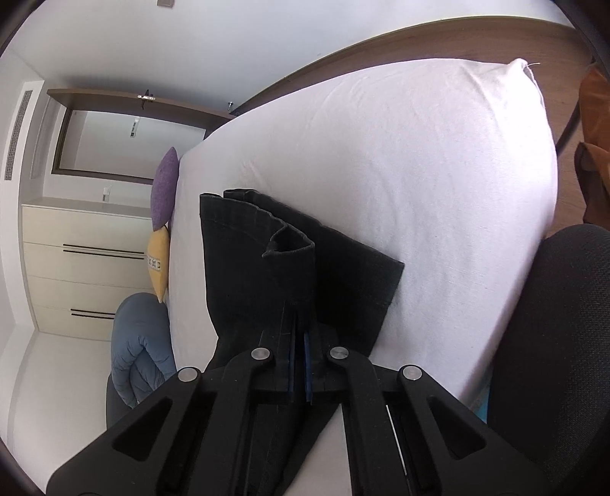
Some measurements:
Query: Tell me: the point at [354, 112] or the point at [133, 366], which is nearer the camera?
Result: The point at [354, 112]
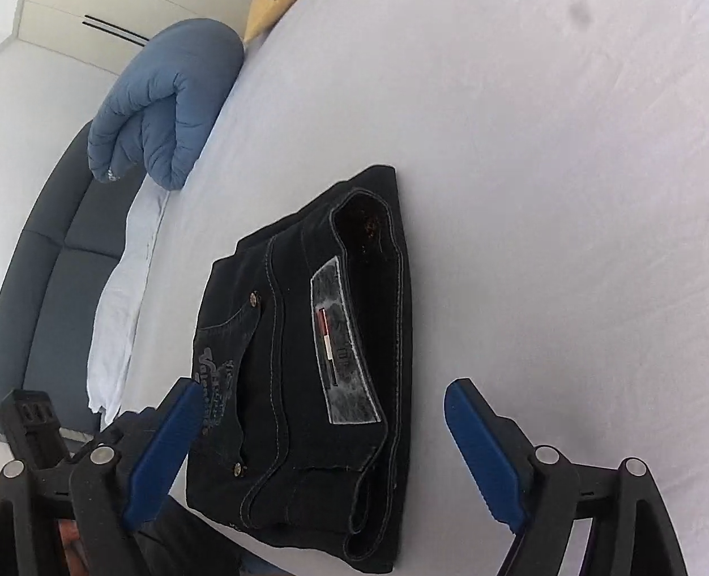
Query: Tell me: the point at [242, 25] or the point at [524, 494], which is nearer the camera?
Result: The point at [524, 494]
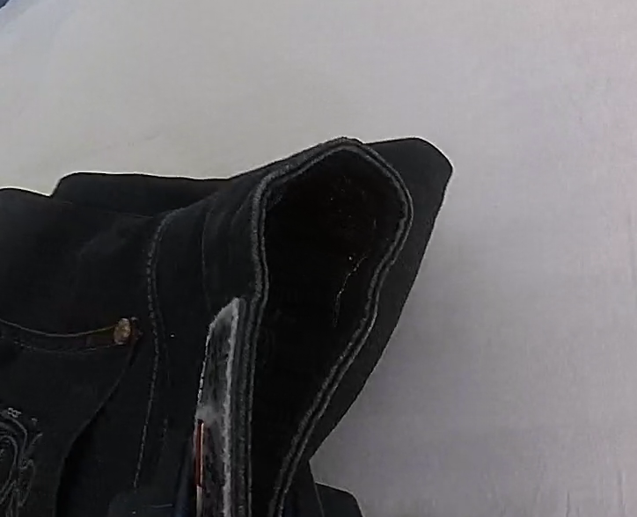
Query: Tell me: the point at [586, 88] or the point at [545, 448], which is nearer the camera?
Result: The point at [545, 448]
